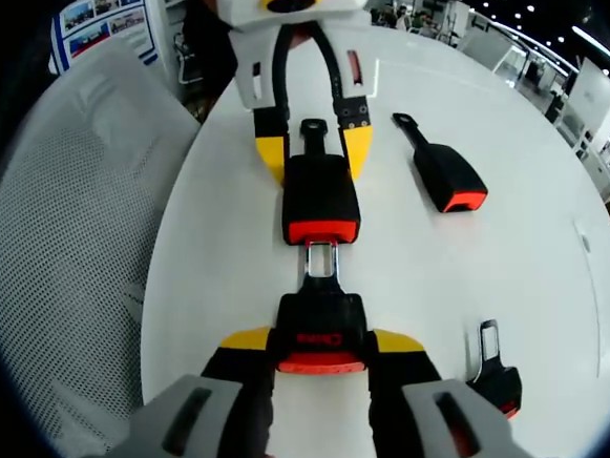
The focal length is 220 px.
Find out if point <301, 84> is farther than 17 in from the camera
(A) Yes
(B) No
(B) No
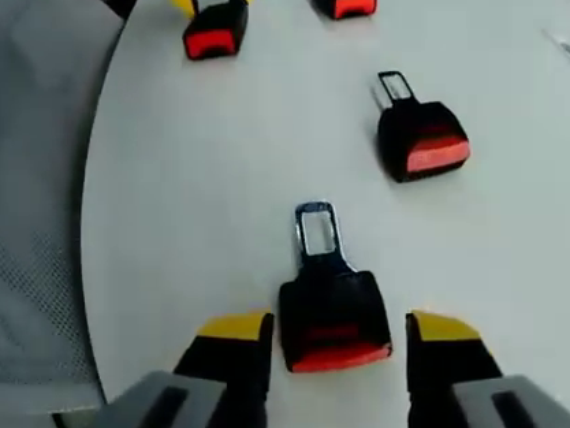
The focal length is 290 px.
Find out if point <192, 204> is farther than 3 in from the camera
(A) Yes
(B) No
(A) Yes
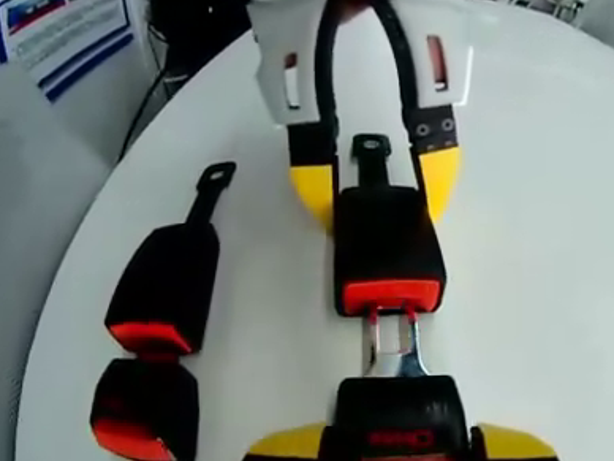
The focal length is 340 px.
Find out if point <211, 393> is farther than 10 in from the camera
(A) No
(B) Yes
(A) No
